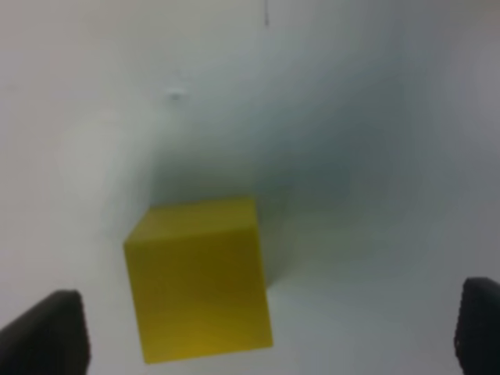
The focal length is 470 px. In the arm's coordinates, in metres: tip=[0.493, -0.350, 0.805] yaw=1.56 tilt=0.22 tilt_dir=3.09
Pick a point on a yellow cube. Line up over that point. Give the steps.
Yellow cube: pixel (198, 277)
Where the gripper would land: (262, 279)
Offset right in the image ≈ -0.020 m
Offset up in the image ≈ 0.001 m
Image right, in the arm's axes = (cos(yaw), sin(yaw)) = (cos(1.56), sin(1.56)) = (0.011, 1.000)
Image up, in the arm's axes = (-sin(yaw), cos(yaw)) = (-1.000, 0.011)
Move = offset right × image right + offset up × image up = -0.020 × (0.011, 1.000) + 0.001 × (-1.000, 0.011) = (-0.001, -0.020) m
New position = tip + move = (0.493, -0.350) + (-0.001, -0.020) = (0.492, -0.370) m
Distance to move = √((-0.001)² + (-0.020)²) = 0.02002 m
Lined up before the move (within 0.02 m)? 0.02002 ≥ 0.02, so no
